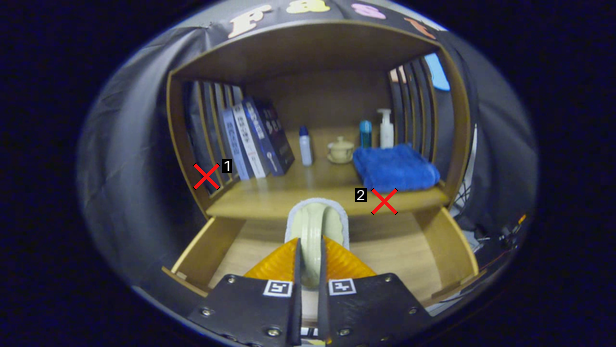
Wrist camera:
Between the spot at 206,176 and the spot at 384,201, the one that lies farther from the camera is the spot at 206,176.
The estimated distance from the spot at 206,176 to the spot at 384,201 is 73 centimetres.
